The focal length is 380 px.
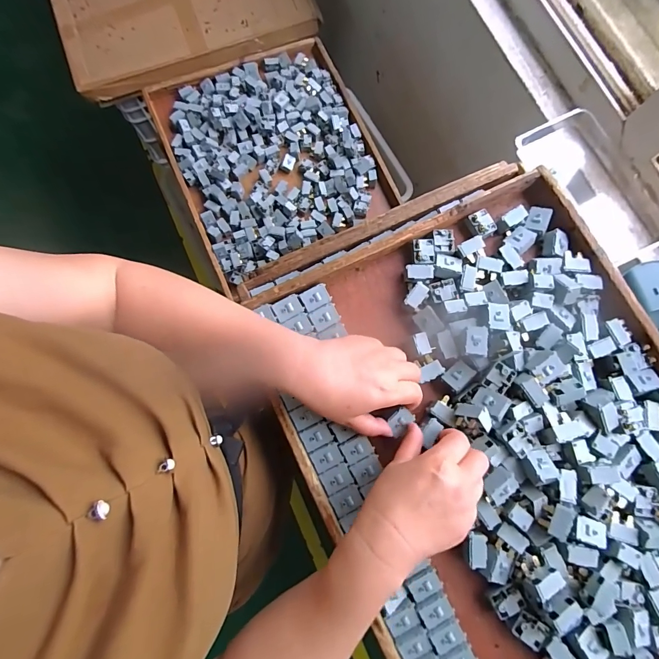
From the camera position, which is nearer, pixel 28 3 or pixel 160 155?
pixel 160 155

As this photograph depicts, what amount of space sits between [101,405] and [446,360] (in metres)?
0.321

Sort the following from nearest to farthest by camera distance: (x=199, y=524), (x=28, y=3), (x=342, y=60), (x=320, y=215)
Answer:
(x=199, y=524) → (x=320, y=215) → (x=342, y=60) → (x=28, y=3)

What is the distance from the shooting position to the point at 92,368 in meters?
0.244

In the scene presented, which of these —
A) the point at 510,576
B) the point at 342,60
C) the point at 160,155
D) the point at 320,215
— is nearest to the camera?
the point at 510,576

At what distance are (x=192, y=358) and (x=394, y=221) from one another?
290 millimetres

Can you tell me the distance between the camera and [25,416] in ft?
0.673

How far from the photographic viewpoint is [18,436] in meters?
0.199

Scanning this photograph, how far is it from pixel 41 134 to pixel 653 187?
2351mm

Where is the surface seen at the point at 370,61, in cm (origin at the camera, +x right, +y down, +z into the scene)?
(11.7, -76.8, 108.3)

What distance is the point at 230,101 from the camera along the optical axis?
0.807 m

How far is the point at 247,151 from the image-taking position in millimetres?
803

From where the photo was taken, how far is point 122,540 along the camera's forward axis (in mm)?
221

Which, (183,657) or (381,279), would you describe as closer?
(183,657)

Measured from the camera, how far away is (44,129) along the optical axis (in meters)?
1.802

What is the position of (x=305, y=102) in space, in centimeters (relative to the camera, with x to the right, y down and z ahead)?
(-5.4, -50.2, 83.5)

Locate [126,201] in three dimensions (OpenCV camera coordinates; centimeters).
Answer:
(-109.8, -69.0, 204.4)

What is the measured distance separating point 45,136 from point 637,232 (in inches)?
92.10

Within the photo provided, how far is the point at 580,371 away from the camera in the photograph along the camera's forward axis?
398 mm

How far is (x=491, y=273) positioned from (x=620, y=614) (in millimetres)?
344

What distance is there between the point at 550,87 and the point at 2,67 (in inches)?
92.39

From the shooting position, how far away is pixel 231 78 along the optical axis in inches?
32.62

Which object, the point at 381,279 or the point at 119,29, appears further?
the point at 119,29
